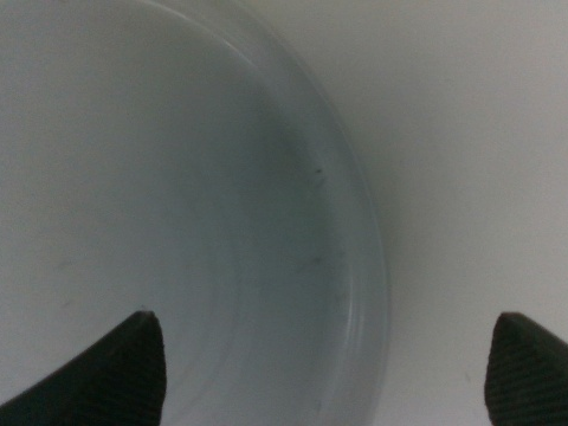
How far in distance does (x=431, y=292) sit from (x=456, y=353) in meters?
0.019

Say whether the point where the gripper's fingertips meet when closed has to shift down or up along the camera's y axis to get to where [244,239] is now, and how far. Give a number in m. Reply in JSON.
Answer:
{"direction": "up", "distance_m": 0.023}

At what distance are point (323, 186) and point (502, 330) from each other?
6.2 cm

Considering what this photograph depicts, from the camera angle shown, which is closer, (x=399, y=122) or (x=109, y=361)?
(x=109, y=361)

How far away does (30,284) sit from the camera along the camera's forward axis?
0.170 m

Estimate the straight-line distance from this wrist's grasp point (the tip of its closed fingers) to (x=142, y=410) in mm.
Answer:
40

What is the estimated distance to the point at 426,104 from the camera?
0.148 metres

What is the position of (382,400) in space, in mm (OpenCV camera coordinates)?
(30, 57, 162)

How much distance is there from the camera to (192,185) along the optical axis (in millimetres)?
158

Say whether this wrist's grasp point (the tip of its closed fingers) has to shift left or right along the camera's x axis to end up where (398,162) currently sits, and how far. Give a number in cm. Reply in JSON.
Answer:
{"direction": "right", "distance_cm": 2.2}

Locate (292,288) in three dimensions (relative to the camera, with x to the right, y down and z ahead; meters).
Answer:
(0.003, 0.022, 0.158)

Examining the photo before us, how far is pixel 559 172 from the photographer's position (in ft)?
0.481

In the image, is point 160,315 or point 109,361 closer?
point 109,361

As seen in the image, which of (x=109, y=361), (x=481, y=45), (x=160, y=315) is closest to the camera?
(x=109, y=361)

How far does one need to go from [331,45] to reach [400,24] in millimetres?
20

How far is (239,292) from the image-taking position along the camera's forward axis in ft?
0.528

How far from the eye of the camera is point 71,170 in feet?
0.532

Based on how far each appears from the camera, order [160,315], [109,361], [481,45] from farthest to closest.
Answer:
[160,315]
[481,45]
[109,361]

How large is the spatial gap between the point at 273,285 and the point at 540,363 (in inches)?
3.17

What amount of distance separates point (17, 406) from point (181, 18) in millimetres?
110

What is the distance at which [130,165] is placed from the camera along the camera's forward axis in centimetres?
15.9

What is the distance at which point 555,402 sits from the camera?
0.090 metres

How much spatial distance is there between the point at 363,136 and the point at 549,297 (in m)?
0.071

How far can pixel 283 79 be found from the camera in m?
0.148

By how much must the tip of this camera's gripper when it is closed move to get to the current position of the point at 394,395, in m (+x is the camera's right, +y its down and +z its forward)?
(0.024, 0.024, 0.044)

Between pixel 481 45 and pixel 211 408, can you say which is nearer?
pixel 481 45

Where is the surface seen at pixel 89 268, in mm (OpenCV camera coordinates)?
(-60, 17, 166)
